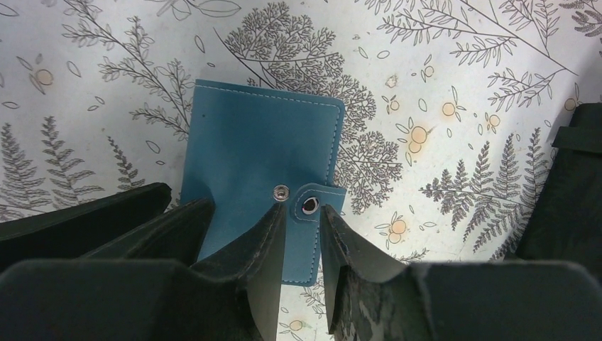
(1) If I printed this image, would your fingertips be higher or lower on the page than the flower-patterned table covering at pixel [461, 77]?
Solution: lower
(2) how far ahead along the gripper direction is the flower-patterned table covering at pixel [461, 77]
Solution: approx. 8.1 centimeters
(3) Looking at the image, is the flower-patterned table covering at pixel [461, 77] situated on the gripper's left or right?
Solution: right
